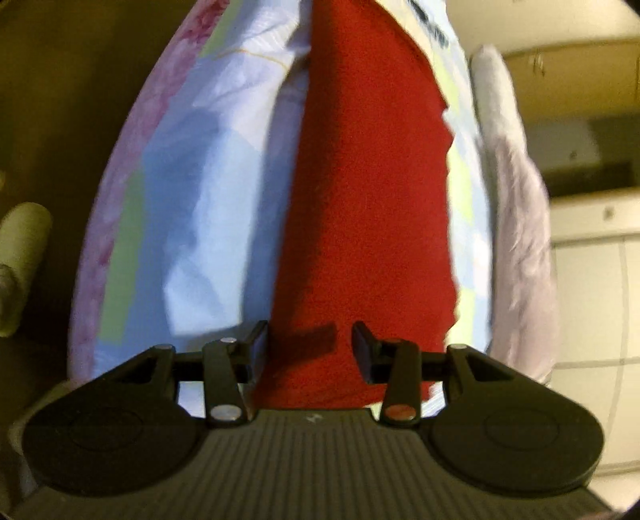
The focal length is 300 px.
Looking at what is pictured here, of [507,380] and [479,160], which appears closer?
[507,380]

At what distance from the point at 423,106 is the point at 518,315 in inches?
23.70

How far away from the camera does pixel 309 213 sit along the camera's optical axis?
0.170 meters

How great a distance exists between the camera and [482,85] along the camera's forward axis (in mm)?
816

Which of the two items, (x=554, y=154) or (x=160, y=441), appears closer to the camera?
(x=160, y=441)

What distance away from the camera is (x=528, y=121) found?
1.745 meters

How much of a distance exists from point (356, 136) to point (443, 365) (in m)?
0.155

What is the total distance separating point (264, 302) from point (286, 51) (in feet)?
0.597

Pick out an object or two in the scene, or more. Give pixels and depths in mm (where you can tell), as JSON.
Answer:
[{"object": "red knitted garment", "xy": [360, 200]}, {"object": "pale lilac fleecy blanket", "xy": [520, 200], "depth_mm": 666}]

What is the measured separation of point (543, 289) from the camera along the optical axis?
0.671 m

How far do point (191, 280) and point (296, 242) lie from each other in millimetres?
60

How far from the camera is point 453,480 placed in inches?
1.58

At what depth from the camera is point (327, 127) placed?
0.179 metres

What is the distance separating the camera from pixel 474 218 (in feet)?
2.009

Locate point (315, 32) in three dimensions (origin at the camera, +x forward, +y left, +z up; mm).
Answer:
(196, 0, 187)

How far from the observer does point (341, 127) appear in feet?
0.591

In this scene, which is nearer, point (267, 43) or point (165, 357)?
point (165, 357)

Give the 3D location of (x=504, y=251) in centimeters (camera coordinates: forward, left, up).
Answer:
(67.5, -49.1, 2.2)
